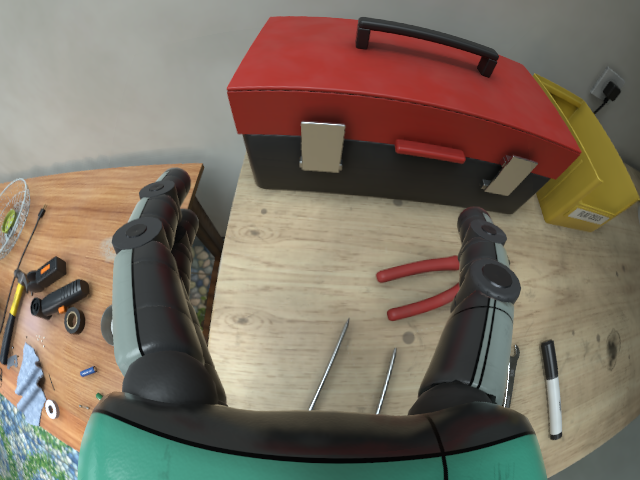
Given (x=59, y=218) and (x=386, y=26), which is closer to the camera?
(x=386, y=26)

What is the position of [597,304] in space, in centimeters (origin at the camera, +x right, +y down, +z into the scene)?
(44.1, 10.2, 26.6)

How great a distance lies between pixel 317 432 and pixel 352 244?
0.883 ft

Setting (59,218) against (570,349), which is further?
(59,218)

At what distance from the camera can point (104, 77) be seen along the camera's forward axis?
393 millimetres

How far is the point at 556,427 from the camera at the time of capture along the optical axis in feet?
0.61

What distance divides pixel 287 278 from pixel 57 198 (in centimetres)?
87.2

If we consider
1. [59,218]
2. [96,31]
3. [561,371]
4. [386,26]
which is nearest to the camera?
[386,26]

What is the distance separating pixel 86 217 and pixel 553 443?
1.05m

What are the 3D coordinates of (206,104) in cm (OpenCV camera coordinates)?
(-24.4, -29.2, 50.7)

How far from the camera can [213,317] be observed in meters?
0.26

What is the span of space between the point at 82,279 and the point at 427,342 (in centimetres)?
72.4

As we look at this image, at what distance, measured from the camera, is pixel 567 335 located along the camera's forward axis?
250 millimetres

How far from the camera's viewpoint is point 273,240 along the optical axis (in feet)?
0.97

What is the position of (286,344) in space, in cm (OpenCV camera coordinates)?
(-3.2, 10.1, 25.0)

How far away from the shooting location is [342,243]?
0.30 metres

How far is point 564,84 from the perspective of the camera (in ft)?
1.13

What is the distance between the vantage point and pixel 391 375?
0.784 ft

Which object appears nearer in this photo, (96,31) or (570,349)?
(570,349)

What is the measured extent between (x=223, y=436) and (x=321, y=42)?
0.977 ft

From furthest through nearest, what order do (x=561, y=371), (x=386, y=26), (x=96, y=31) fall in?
(x=96, y=31) → (x=561, y=371) → (x=386, y=26)

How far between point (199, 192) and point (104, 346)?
55.3cm

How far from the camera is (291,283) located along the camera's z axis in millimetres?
276
